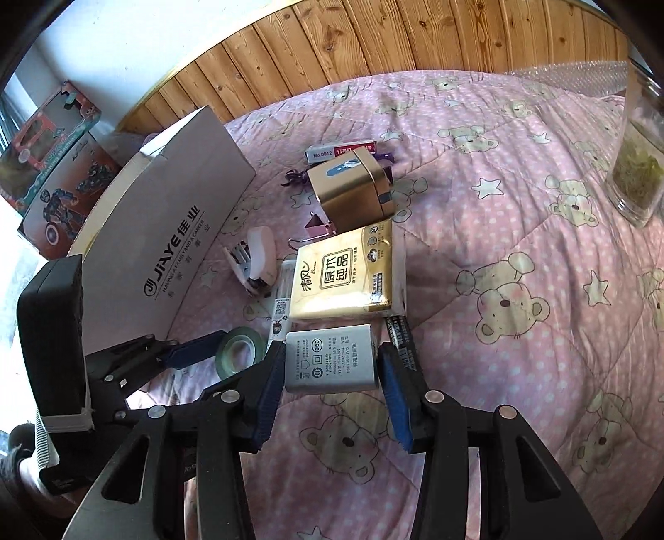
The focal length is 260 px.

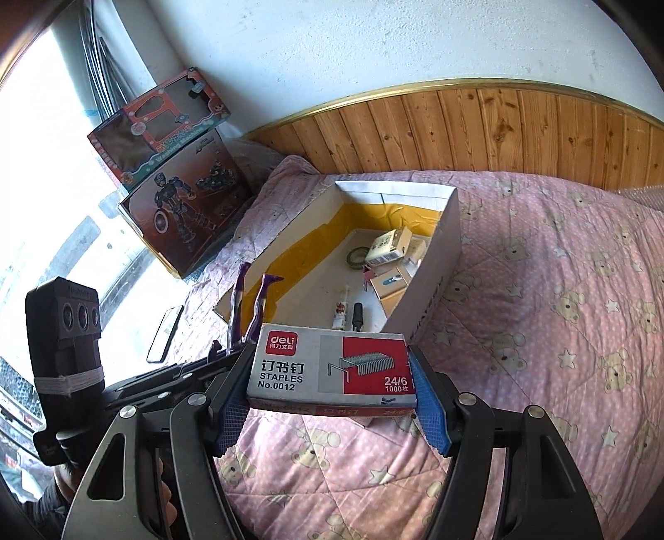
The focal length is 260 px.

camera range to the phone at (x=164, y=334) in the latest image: 55.4 centimetres
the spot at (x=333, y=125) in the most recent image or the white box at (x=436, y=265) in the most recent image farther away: The spot at (x=333, y=125) in the most recent image
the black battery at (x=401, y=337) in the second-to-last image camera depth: 14.2 centimetres
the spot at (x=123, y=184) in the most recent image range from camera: 53.2 centimetres
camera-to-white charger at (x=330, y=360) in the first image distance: 11.2 centimetres
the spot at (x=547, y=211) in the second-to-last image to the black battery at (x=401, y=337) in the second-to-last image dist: 16.1 centimetres
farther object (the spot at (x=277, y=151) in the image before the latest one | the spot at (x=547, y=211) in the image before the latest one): The spot at (x=277, y=151) in the image before the latest one
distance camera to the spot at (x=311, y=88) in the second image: 55.6 centimetres
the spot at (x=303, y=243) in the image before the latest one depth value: 21.8 centimetres
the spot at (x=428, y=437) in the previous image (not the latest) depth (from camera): 6.2 centimetres
